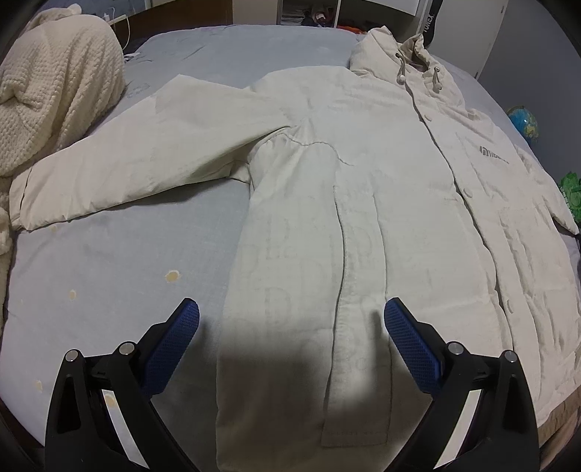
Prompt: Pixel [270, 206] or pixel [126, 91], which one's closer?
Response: pixel [270, 206]

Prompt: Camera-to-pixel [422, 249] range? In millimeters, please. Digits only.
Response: 149

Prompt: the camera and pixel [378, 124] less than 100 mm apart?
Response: no

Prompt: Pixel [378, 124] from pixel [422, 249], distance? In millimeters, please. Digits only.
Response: 177

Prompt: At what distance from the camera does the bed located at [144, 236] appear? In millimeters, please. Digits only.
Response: 175

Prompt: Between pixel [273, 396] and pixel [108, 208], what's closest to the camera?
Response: pixel [273, 396]

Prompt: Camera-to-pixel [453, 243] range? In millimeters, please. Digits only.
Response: 159

